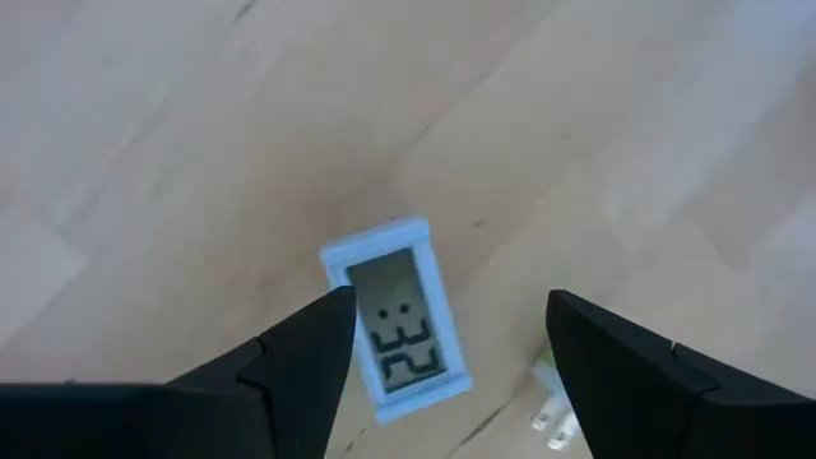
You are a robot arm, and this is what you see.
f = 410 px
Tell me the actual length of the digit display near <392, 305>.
1.8 inches

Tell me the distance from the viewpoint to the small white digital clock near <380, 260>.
5.4 inches

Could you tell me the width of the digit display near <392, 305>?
0.9 inches

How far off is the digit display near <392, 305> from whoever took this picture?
5.5 inches

